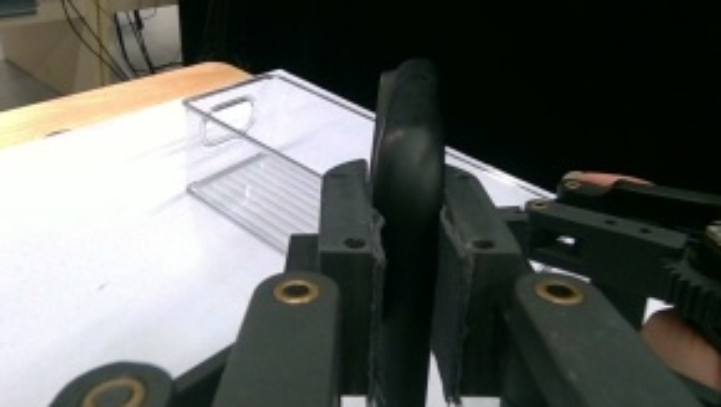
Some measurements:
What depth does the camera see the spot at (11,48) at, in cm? 182.7 cm
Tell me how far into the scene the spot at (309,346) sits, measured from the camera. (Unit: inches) 2.4 in
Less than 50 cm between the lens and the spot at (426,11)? nope
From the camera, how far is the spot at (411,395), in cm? 9.9 cm
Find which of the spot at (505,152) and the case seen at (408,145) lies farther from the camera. the spot at (505,152)
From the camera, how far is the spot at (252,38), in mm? 1527 mm
